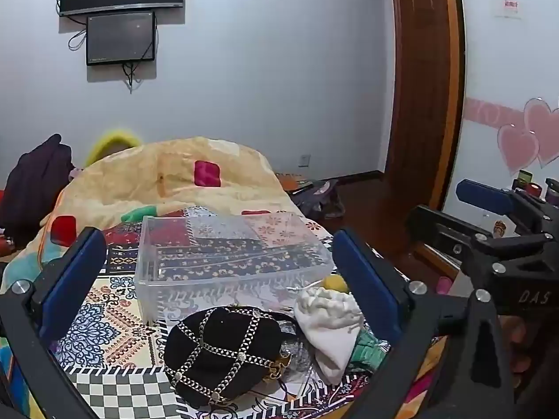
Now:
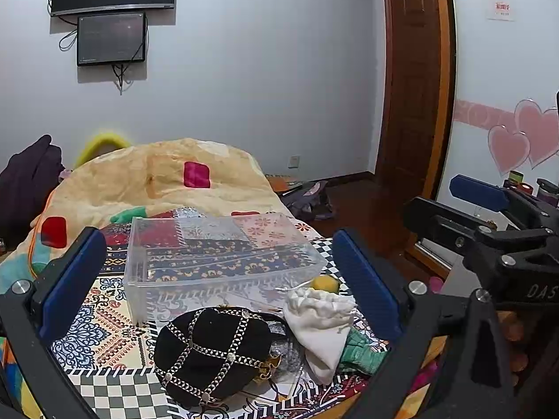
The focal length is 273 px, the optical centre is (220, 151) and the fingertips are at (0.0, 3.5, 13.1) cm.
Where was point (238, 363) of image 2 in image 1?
[248, 363]
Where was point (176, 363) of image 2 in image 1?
[186, 362]
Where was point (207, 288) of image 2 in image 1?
[218, 287]
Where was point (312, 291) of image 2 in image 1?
[322, 291]
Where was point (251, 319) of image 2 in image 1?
[262, 318]
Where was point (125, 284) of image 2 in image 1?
[136, 283]
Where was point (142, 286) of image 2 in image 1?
[153, 285]
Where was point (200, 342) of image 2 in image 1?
[211, 341]
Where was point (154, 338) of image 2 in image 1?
[164, 337]
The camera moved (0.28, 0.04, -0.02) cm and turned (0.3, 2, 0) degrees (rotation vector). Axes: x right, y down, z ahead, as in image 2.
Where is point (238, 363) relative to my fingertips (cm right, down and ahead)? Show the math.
In image 1: (248, 363)
Lens distortion: too large to triangulate
Estimated depth ≈ 18.7 cm
Right of the camera ≈ 1.6 cm
Down from the camera ≈ 18.8 cm
From the fingertips = (right, down, depth) - fingertips = (1.6, 18.8, 18.7) - (0.0, 3.5, 13.1) = (1.6, 15.3, 5.6) cm
Would closing now pinch that exact spot? no
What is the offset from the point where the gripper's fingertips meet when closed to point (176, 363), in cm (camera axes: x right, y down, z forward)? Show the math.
In image 1: (186, 362)
Lens distortion: too large to triangulate
Estimated depth ≈ 20.1 cm
Right of the camera ≈ -4.2 cm
Down from the camera ≈ 20.3 cm
From the fingertips = (right, down, depth) - fingertips = (-4.2, 20.3, 20.1) - (0.0, 3.5, 13.1) = (-4.2, 16.8, 7.0) cm
Would closing now pinch that exact spot? no
